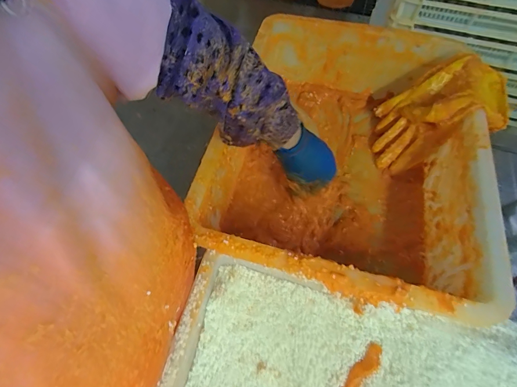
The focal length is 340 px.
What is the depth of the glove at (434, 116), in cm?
64.8
